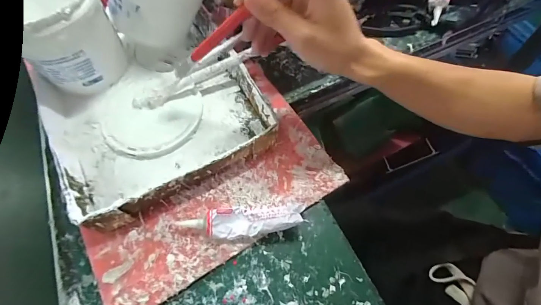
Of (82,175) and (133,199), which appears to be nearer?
(133,199)

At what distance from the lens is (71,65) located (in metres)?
0.347

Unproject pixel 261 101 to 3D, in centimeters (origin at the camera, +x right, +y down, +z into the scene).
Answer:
(-1.1, -6.2, 35.3)

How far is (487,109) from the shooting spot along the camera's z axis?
29.8 centimetres

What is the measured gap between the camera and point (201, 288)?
0.945ft

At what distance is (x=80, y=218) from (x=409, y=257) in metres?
0.466

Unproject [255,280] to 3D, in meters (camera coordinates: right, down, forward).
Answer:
(-0.015, 0.128, 0.290)

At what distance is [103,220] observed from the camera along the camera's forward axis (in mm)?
289

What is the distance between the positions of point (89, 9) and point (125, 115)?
0.406 feet

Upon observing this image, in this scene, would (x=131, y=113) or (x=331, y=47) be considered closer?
(x=331, y=47)

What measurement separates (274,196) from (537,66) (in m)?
0.844

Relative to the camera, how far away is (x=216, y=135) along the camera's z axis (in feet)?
1.181

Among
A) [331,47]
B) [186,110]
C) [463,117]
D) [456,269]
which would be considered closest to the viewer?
[331,47]

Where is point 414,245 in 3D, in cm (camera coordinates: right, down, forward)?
(24.2, 15.6, 48.7)

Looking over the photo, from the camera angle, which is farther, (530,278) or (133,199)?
(530,278)

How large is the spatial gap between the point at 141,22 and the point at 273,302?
1.167ft

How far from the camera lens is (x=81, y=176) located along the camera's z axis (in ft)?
1.093

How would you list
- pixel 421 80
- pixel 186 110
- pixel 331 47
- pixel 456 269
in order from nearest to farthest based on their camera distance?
1. pixel 331 47
2. pixel 421 80
3. pixel 186 110
4. pixel 456 269

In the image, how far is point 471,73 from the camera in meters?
0.303

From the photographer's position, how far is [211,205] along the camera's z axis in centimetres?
32.3

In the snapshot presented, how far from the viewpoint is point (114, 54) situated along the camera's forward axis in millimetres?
390

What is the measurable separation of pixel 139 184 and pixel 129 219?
4.4cm

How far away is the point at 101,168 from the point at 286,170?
0.720 feet
